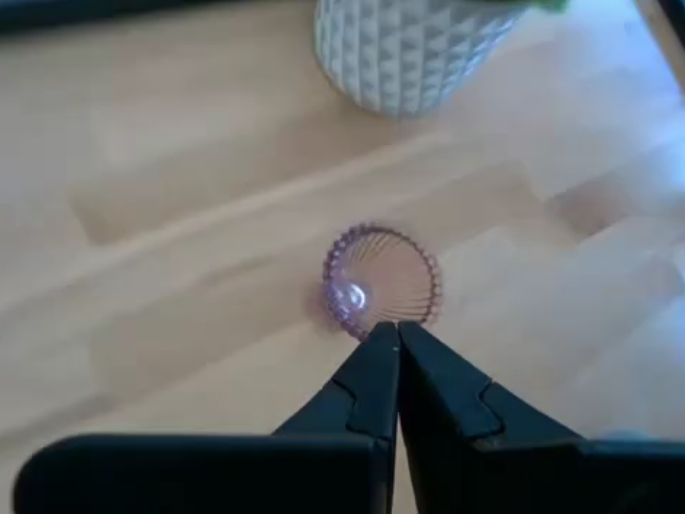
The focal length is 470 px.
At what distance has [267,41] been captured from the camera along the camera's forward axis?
14.13 inches

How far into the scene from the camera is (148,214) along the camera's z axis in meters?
0.302

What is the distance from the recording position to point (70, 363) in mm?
270

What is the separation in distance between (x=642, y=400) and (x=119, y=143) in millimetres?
463

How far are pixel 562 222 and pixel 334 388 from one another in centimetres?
40.3

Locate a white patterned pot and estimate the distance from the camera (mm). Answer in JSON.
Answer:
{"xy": [411, 54], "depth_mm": 307}

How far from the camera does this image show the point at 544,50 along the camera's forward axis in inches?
18.16

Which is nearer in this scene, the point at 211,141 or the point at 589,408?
the point at 211,141

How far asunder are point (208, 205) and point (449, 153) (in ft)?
0.663

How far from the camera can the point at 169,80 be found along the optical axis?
326 mm

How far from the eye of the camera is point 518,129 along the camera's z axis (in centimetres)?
42.5

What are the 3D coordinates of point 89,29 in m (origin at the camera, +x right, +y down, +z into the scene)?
(-0.169, -0.152, 0.315)

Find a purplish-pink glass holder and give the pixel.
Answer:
[379,280]

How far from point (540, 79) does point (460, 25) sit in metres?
0.213

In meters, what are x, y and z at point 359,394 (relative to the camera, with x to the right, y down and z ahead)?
(0.002, 0.020, 0.069)

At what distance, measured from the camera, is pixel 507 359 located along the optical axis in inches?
14.45

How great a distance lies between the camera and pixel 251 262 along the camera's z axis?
318mm

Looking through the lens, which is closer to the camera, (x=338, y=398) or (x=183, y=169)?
(x=338, y=398)

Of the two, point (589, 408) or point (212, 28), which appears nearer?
point (212, 28)
